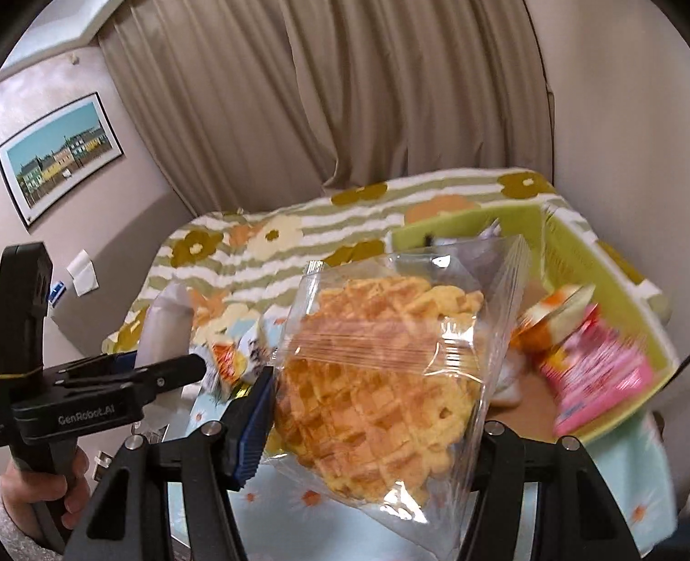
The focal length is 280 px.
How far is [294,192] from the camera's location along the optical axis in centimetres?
155.1

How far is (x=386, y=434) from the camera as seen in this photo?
77 mm

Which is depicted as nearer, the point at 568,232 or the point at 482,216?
the point at 568,232

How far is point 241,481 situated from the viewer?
6.1 cm

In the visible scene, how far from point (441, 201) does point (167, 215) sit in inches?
58.23

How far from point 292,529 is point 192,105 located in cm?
182.1

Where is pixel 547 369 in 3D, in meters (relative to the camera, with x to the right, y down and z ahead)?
(0.223, 0.093, 0.237)

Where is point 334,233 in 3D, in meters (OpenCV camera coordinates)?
(-0.039, -0.182, 1.073)

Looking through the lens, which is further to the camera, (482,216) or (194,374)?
(482,216)

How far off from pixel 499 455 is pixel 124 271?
1.532 metres

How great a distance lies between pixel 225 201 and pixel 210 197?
0.110m

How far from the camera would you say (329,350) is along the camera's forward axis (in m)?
0.103

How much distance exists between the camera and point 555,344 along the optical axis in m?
0.235

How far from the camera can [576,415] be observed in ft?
0.575

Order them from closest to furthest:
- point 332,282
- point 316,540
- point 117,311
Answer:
1. point 332,282
2. point 316,540
3. point 117,311

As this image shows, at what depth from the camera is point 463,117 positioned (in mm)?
1090

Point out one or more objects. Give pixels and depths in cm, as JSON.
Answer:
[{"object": "flowered cloth", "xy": [304, 506], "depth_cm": 24.0}, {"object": "green-and-white striped blanket", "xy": [277, 259], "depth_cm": 106.1}]

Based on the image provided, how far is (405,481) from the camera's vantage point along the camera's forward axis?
2.64 inches
